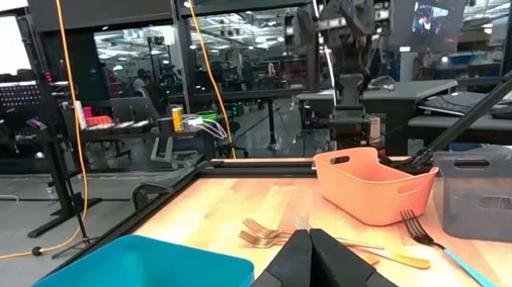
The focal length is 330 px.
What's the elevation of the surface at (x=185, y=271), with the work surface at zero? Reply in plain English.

Its height is 3.2 centimetres.

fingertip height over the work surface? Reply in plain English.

I'd estimate 17.8 centimetres.

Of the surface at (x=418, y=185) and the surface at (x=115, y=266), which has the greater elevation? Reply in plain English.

It's the surface at (x=418, y=185).

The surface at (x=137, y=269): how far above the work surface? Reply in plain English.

It's 2.0 centimetres up.

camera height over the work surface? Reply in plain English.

The camera is at 23.0 centimetres.

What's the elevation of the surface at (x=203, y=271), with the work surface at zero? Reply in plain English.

It's 3.8 centimetres up.

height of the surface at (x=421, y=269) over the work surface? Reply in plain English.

It's 0.0 centimetres up.

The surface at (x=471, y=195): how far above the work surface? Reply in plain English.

Its height is 5.8 centimetres.

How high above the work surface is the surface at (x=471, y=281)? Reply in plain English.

It's 0.0 centimetres up.

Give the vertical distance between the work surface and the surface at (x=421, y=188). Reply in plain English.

It's 6.0 centimetres up.

